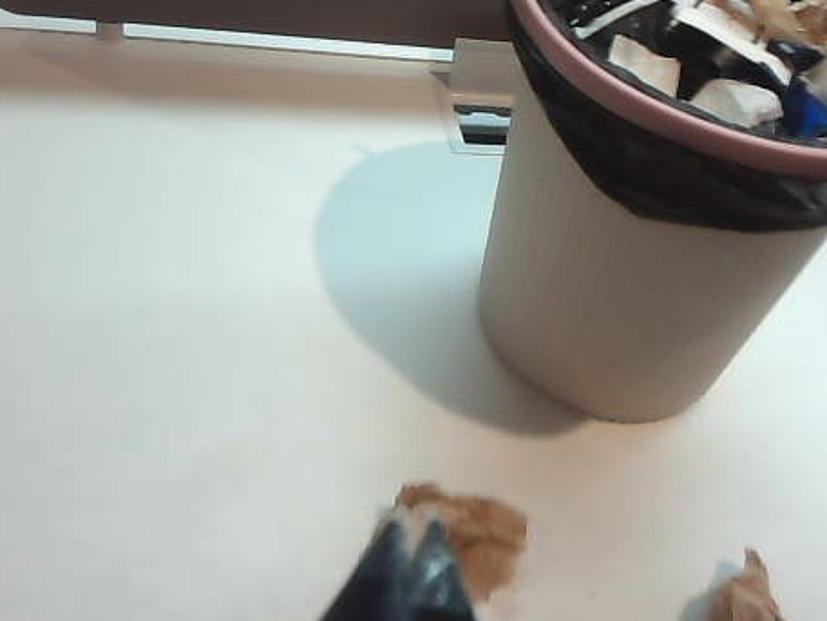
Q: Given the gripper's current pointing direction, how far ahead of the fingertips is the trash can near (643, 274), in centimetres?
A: ~32.4 cm
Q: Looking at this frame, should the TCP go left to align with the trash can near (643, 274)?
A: no
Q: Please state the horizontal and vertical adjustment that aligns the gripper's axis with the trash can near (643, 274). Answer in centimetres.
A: right: 8.9 cm and down: 16.8 cm
